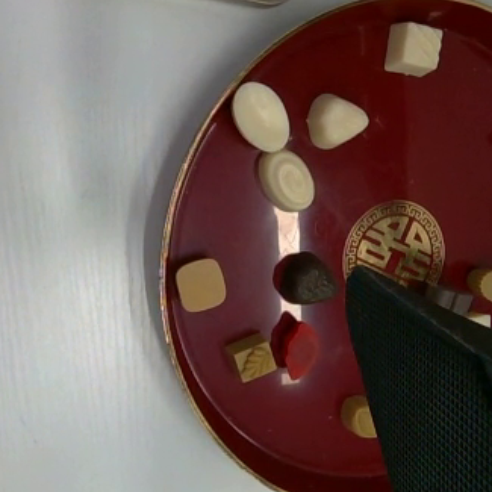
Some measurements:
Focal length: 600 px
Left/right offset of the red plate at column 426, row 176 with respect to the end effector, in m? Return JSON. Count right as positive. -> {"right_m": 0.155}
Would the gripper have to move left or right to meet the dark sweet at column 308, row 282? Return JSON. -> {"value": "right"}
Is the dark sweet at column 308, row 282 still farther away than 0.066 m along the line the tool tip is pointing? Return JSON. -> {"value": true}
